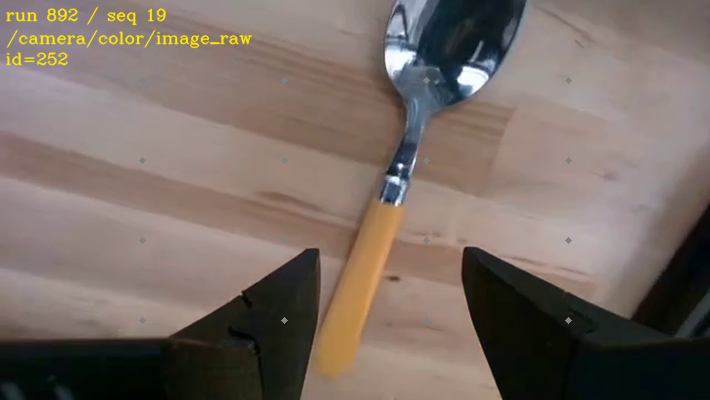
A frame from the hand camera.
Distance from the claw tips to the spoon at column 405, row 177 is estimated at 2 inches.
